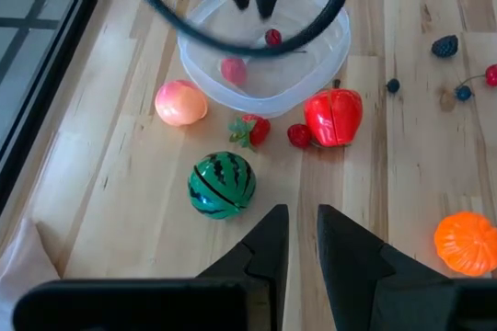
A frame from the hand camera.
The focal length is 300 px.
**Question:** Of the peach-coloured ball at column 181, row 100 and the striped green ball at column 222, row 178, which is a longer way from the camera?
**Answer:** peach-coloured ball

**Question:** Exceeds 2.4 centimeters in width: the peach-coloured ball at column 181, row 100? True or false?
**Answer:** True.

**Question:** Looking at the strawberry at column 251, row 127, how wide is it? Give it in centimetres.
**Answer:** 3.7

**Question:** Would a ruler show the striped green ball at column 222, row 178 as wider than 4 centimeters? True or false?
**Answer:** True.

